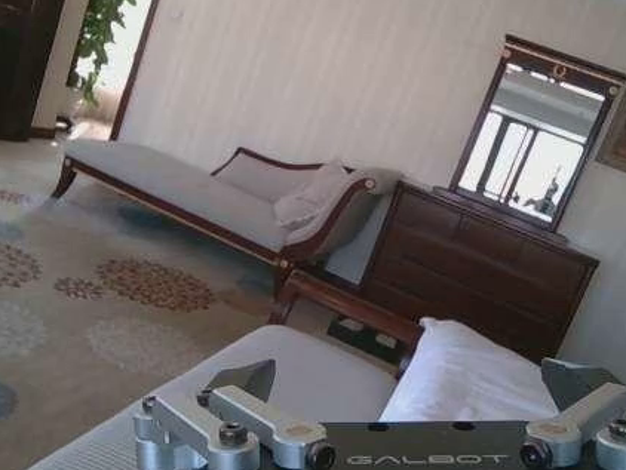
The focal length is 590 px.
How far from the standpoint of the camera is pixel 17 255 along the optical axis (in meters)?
2.756

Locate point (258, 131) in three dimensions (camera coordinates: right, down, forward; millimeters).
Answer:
(-358, -700, 4003)

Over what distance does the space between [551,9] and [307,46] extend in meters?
1.528

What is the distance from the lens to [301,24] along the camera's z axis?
3834 millimetres

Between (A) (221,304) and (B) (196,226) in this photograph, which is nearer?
(A) (221,304)

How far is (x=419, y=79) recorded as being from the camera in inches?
142.74

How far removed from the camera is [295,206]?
3441mm

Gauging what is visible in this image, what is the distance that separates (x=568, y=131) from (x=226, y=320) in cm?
222.8

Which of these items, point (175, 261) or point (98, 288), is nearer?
point (98, 288)

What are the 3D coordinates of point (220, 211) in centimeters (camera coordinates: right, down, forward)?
(-51.2, -13.3, 335.0)

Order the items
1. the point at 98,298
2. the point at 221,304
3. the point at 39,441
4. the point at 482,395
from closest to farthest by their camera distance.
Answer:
the point at 482,395, the point at 39,441, the point at 98,298, the point at 221,304

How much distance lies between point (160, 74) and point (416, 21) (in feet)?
5.914

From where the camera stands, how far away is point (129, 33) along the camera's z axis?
4853 millimetres

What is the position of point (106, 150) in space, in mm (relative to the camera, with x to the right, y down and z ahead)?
(-1225, -505, 3635)

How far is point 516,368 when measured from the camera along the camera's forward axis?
153.2cm

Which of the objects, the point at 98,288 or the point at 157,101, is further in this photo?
the point at 157,101

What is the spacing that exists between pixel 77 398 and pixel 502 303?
7.018 ft

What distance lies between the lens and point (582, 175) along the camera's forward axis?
3352mm

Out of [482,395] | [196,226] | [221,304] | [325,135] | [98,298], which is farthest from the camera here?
[325,135]

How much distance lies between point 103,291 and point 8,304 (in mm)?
439

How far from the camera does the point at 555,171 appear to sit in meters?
3.369

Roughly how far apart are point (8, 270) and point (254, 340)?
1.451 metres

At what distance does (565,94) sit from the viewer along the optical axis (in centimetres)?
330.4
